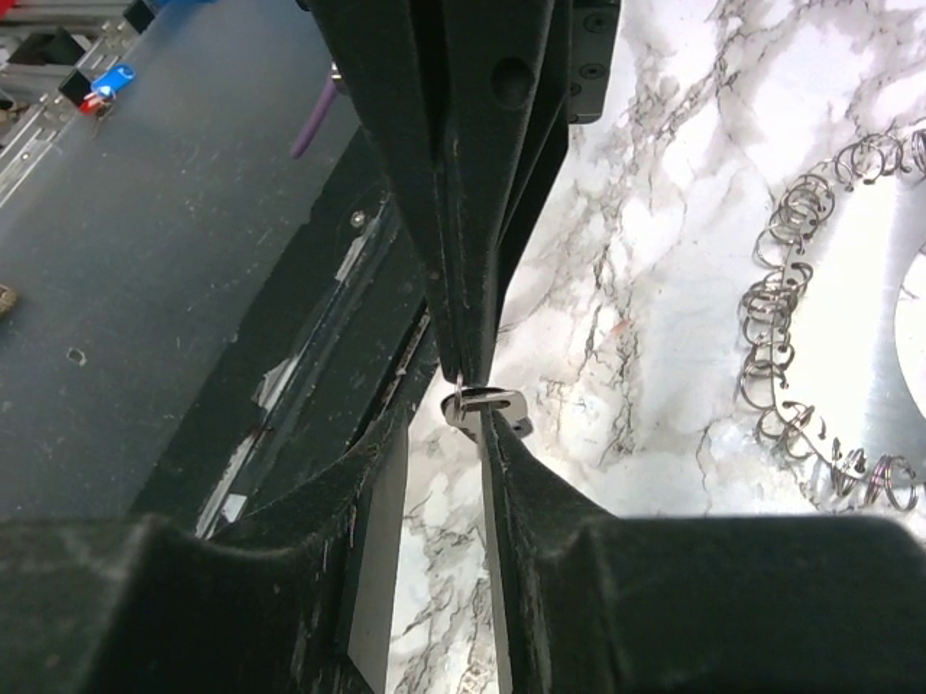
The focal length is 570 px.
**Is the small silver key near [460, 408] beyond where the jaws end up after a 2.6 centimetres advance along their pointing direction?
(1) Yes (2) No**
2

